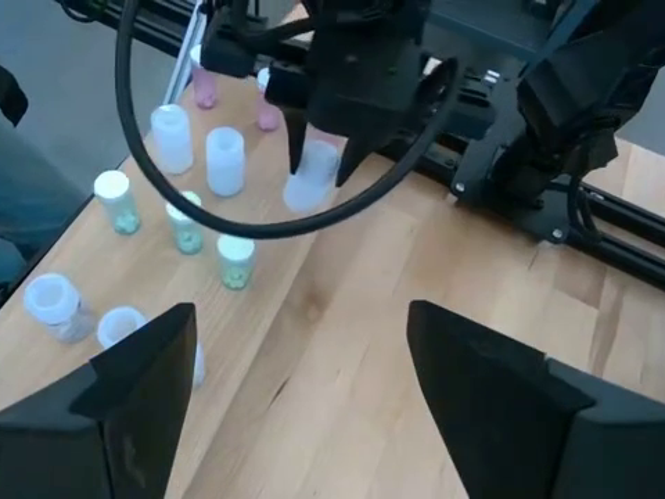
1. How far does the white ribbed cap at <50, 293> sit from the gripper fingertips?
10.4 in
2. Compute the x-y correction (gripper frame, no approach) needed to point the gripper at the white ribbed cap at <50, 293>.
left: 6.7 in; down: 3.3 in
